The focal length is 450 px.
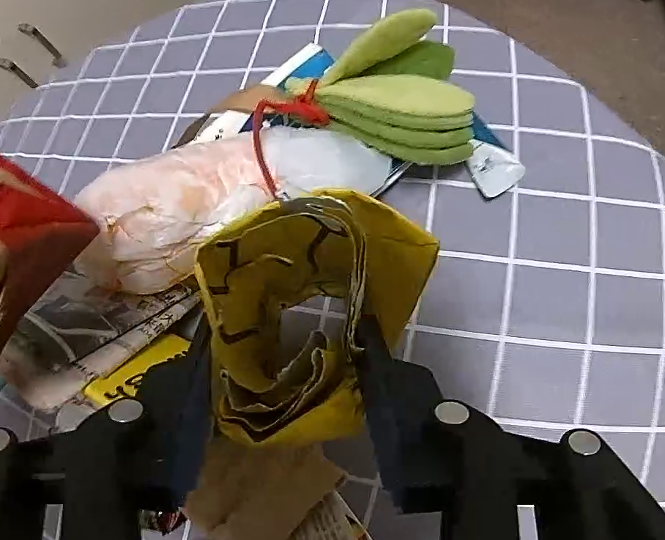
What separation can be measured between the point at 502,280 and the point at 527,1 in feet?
4.056

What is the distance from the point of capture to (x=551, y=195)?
0.186m

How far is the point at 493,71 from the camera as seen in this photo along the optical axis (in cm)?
21.0

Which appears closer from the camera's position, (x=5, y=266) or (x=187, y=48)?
(x=5, y=266)

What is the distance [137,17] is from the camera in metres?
0.730

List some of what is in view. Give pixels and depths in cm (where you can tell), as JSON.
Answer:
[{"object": "pale plastic bag", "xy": [184, 217], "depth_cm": 14.8}, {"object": "crumpled yellow bag", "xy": [288, 289]}]

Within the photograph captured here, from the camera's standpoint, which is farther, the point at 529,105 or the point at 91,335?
the point at 529,105

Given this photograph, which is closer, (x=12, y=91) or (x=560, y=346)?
(x=560, y=346)

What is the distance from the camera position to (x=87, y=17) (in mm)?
611

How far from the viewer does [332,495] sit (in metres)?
0.156

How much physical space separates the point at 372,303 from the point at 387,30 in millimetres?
118

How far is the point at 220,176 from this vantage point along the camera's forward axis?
155 mm

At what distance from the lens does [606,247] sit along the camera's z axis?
0.569ft

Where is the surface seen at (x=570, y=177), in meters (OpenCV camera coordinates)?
(0.111, -0.039, 0.186)

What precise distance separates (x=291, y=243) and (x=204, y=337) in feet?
0.102

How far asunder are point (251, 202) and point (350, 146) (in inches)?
1.85

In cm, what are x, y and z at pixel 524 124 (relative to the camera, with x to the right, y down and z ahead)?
(9.5, -6.7, 19.8)

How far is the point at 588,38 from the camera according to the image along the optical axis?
3.149ft
